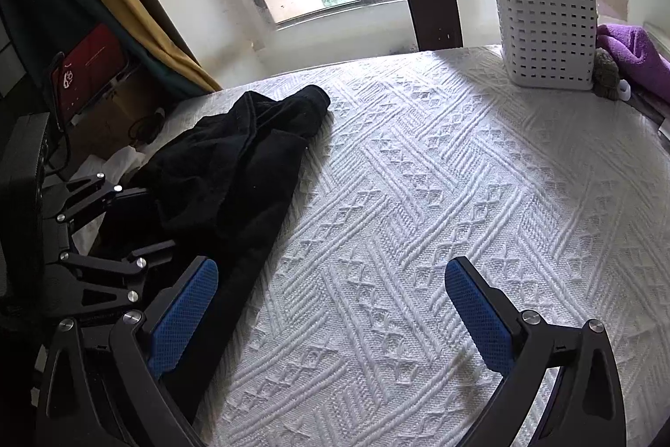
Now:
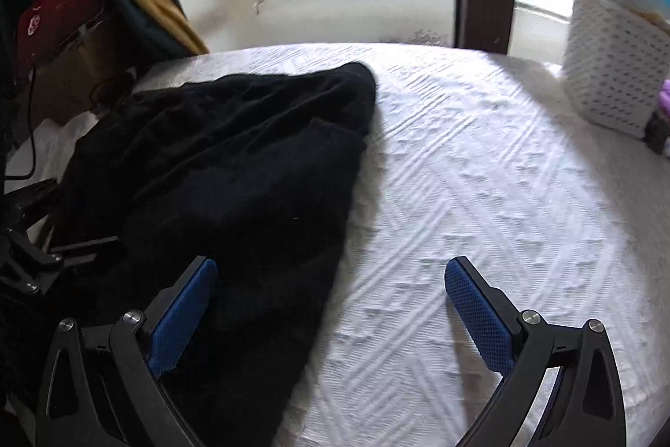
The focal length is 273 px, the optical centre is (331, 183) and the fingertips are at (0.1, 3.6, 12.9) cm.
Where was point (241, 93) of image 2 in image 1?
[235, 119]
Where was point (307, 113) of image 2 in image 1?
[270, 126]
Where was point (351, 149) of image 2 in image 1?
[297, 146]
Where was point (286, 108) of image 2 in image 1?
[259, 125]
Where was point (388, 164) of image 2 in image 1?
[330, 152]
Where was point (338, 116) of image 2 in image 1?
[287, 126]
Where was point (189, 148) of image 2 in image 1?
[197, 165]
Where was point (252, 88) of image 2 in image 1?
[243, 115]
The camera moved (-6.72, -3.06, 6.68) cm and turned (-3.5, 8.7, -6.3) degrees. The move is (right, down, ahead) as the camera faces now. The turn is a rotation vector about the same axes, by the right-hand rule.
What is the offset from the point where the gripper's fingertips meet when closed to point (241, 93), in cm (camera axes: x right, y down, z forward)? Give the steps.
Match in image 1: (235, 119)
Lens distortion: small
With the camera's turn undone = (235, 119) rotated by (3.5, -8.7, 6.3) degrees = (193, 83)
Parallax in x = 193 - 241 = -48 px
Pixels from centre = 193 - 331 = -138 px
Depth = (focal length · move right - pixels from centre · move ahead) / parallax = (273 · (-6.72) - (-138) · 6.68) / (-48) = (-1834.56 - (-921.84)) / (-48) = -912.72 / (-48) = 19.0 cm
Right of the camera ≈ -6.7 cm
Down from the camera ≈ -6.7 cm
Offset = (right, down, depth) - fingertips = (-6.7, -6.7, 19.0) - (0.1, 3.6, 12.9) = (-6.8, -10.3, 6.1) cm
Between the fingers? no
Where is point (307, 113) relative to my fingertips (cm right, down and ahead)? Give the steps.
Match in image 1: (270, 126)
Lens distortion: small
With the camera's turn undone = (270, 126) rotated by (3.5, -8.7, 6.3) degrees = (231, 96)
Parallax in x = 231 - 307 = -76 px
Pixels from centre = 231 - 331 = -100 px
Depth = (focal length · move right - pixels from centre · move ahead) / parallax = (273 · (-6.72) - (-100) · 6.68) / (-76) = (-1834.56 - (-668)) / (-76) = -1166.56 / (-76) = 15.3 cm
Right of the camera = (x - centre x) · depth / focal length = (307 - 331) · 15.3 / 273 = -1.3 cm
Down from the camera = (y - centre y) · depth / focal length = (113 - 183) · 15.3 / 273 = -3.9 cm
Offset = (right, down, depth) - fingertips = (-1.3, -3.9, 15.3) - (0.1, 3.6, 12.9) = (-1.4, -7.5, 2.4) cm
Between the fingers? no
